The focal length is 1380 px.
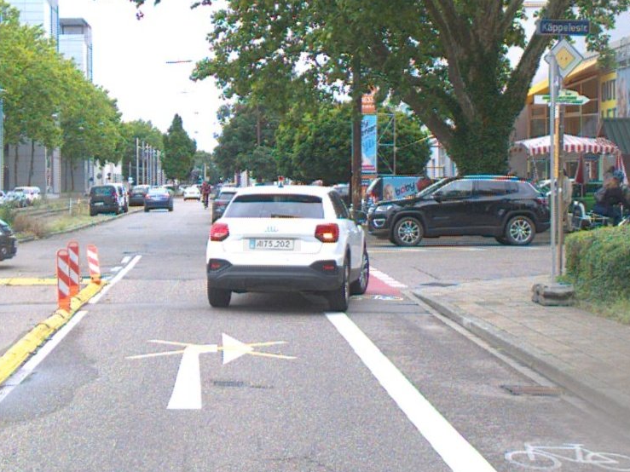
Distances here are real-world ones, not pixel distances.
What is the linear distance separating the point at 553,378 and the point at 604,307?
420 centimetres

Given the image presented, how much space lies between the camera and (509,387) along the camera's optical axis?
37.4 ft

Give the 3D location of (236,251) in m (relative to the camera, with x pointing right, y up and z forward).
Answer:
(-0.96, -0.19, 16.75)

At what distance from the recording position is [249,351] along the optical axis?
43.8 feet

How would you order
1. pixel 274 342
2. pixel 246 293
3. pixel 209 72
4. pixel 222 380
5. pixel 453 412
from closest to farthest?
pixel 453 412 → pixel 222 380 → pixel 274 342 → pixel 246 293 → pixel 209 72

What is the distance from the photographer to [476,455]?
8362 millimetres

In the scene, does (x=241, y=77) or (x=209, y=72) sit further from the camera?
(x=209, y=72)

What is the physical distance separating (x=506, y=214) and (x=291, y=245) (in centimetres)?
1687

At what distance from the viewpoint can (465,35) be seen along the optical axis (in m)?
39.2

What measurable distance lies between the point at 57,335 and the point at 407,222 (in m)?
18.1

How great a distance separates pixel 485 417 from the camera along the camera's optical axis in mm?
9923

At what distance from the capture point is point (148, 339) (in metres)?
14.2

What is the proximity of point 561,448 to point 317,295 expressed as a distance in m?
8.85

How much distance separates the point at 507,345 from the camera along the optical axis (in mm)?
13893

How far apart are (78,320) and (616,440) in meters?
8.57

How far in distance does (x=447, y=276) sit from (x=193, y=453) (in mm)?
15936

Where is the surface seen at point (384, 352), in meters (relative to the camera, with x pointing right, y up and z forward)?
(0.67, -1.07, 13.47)

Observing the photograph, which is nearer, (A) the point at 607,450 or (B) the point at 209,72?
(A) the point at 607,450

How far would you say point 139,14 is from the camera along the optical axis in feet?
126

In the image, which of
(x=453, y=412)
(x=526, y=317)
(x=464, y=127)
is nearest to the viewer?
(x=453, y=412)

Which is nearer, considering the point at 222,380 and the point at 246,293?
the point at 222,380

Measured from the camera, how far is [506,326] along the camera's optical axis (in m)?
15.1

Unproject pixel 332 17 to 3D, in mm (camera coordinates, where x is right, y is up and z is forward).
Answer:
(463, 5814, 38276)
